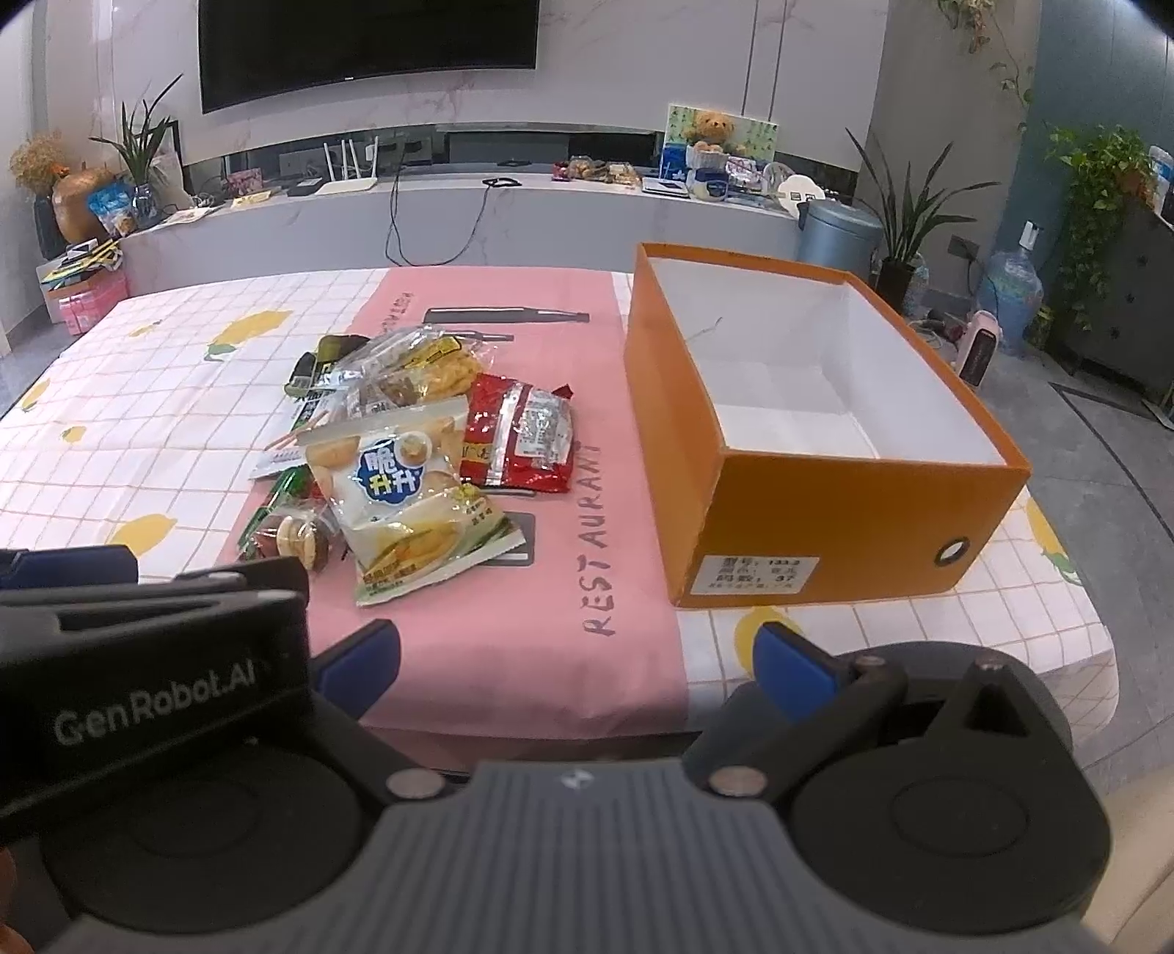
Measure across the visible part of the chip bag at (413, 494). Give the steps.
True size ≈ 10.4 cm
Endpoints: (383, 412), (444, 579)
Size in pixels = √((444 - 383)² + (579 - 412)²) = 178 px
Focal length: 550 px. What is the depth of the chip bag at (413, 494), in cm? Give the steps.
Distance = focal length × true size / size in pixels = 550 × 10.4 / 178 = 32.1 cm
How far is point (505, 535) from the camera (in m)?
0.32
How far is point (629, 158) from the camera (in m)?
1.62
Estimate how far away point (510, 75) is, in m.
1.38
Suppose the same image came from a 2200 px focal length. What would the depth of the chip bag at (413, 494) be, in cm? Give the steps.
Distance = focal length × true size / size in pixels = 2200 × 10.4 / 178 = 128.5 cm
